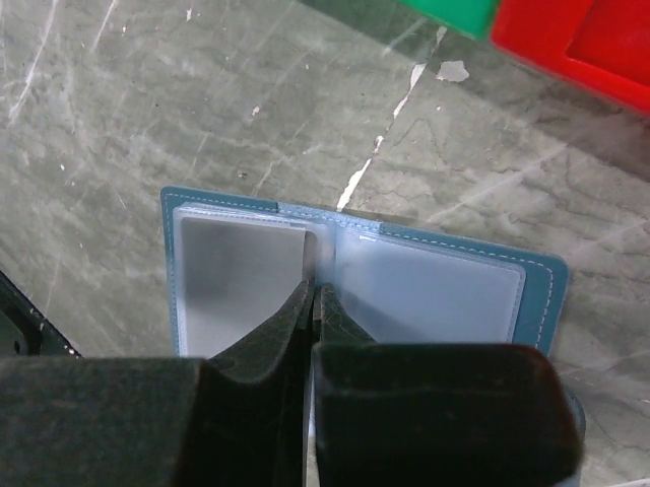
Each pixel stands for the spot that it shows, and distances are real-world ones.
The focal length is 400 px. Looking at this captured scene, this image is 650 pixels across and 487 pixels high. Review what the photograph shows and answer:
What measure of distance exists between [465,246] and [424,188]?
0.076ft

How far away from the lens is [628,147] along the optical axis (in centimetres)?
10.4

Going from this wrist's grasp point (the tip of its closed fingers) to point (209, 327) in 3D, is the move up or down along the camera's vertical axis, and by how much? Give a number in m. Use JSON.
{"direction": "down", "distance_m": 0.024}

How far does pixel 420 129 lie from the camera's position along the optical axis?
0.416ft

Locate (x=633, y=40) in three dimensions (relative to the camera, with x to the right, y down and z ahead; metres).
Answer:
(0.052, -0.035, 0.068)

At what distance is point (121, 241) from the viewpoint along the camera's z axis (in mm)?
211

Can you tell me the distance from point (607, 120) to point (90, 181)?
0.742 ft

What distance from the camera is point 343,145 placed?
0.140 m

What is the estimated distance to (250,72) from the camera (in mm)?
149

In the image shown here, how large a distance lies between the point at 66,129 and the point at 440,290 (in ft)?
0.671

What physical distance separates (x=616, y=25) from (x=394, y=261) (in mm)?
89

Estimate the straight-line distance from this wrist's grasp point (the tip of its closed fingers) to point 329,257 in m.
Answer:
0.011

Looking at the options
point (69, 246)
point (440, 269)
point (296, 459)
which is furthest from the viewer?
point (69, 246)

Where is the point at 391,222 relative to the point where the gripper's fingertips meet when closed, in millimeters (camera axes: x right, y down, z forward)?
(24, -23, -10)

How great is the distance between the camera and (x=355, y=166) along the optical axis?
5.51 inches

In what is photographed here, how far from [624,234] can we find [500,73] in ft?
0.186

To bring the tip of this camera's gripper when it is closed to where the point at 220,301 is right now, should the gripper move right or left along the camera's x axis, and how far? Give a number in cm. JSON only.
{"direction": "left", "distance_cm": 4.8}

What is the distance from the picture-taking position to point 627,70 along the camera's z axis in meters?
0.073

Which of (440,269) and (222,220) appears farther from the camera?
(222,220)

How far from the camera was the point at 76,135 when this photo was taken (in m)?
0.204

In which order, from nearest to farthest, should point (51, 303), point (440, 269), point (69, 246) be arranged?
point (440, 269)
point (69, 246)
point (51, 303)

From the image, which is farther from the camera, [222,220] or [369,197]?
[222,220]

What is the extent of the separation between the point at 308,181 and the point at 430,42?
0.062m

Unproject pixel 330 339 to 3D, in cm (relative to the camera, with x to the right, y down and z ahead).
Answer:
(0.0, 2.2, 8.9)

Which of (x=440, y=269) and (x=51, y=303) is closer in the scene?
(x=440, y=269)

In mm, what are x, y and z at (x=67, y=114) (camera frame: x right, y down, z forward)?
(-137, -65, 203)

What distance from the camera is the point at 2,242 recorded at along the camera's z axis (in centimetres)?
27.1
